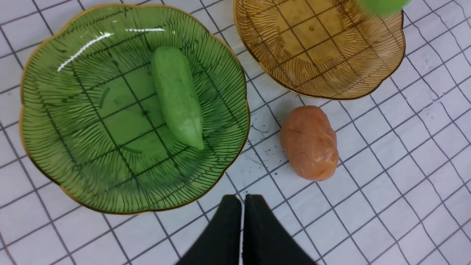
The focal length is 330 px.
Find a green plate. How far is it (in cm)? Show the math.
Pixel: (55, 110)
Edges: (21, 108), (248, 108)
Span in pixels = 248 − 21 = 227 px
Real span ≈ 24.5 cm
Depth = focal length × real span / span in pixels = 330 × 24.5 / 227 = 35.6 cm
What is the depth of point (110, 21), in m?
0.390
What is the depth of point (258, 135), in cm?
43.1
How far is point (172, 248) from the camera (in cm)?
37.7
